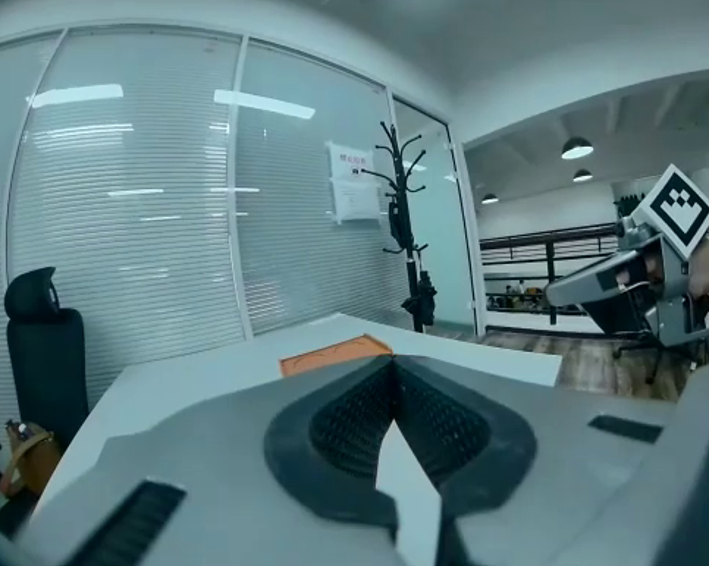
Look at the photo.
[request] From the camera's point of view, is the spot at pixel (369, 179) more than 0.83 metres away?
[reply] Yes.
[request] Which has the larger distance to the camera, the spot at pixel (410, 115) or the spot at pixel (386, 223)?
[reply] spot at pixel (410, 115)
[request] Estimate how far from the lens the spot at pixel (391, 449) is. In meters, please.
[reply] 0.32
[request] Estimate the distance from the camera to the spot at pixel (231, 236). In meters, please.
[reply] 0.91
[request] Determine the additional camera distance of the spot at pixel (452, 109) over the spot at pixel (358, 203). In meters, please.
[reply] 0.68
[request] how far is the spot at pixel (358, 203) from the spot at pixel (391, 449) in real life
In meters, please.
[reply] 1.21
